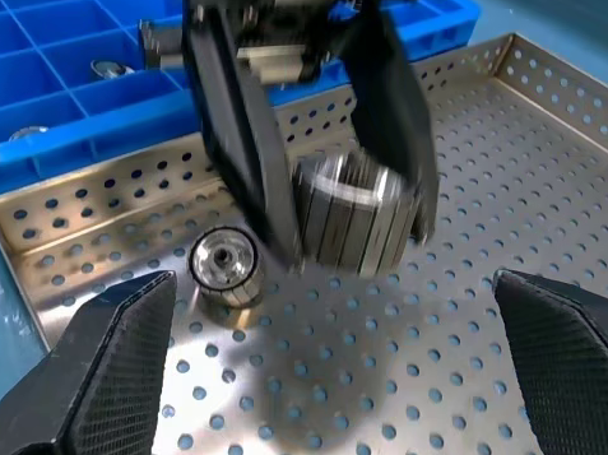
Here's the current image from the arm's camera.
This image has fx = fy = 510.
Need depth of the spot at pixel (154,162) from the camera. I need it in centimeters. 26.2cm.
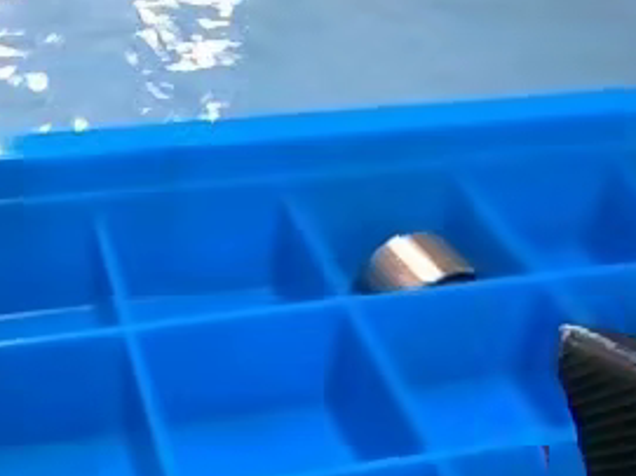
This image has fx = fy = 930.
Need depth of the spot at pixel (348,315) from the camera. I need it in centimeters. 23.1cm.
